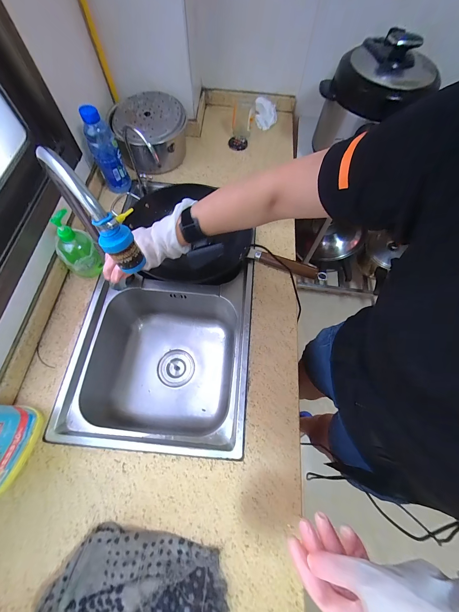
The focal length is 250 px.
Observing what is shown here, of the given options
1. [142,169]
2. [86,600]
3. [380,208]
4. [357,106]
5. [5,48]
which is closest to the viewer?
[380,208]

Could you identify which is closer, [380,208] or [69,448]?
[380,208]

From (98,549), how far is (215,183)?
35.74 inches

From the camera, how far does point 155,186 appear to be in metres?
0.800

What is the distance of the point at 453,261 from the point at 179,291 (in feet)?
1.794

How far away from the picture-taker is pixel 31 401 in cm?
51.5

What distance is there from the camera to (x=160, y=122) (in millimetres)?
732

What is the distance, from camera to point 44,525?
1.425ft

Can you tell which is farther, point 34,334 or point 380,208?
point 34,334

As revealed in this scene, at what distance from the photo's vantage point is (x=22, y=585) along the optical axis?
40.2 cm

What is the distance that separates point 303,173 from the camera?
317mm

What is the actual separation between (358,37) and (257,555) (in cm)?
120.9

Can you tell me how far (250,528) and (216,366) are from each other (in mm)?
388

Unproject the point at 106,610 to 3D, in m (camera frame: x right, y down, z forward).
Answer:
(-0.188, 0.465, 0.380)

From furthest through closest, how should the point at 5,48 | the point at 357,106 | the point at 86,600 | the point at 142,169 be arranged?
the point at 142,169
the point at 357,106
the point at 5,48
the point at 86,600

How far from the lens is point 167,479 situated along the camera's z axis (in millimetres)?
467

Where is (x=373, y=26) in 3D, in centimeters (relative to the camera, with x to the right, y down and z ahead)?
(35.2, -68.0, 60.5)

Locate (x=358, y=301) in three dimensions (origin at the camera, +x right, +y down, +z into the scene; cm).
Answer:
(79.4, -2.6, 153.6)

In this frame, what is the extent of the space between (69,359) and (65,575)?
0.361 metres

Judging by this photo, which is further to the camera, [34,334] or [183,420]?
[183,420]

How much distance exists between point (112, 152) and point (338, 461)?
0.955 meters

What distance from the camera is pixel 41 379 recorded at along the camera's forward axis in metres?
0.536

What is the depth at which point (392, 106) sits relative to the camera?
0.633 m
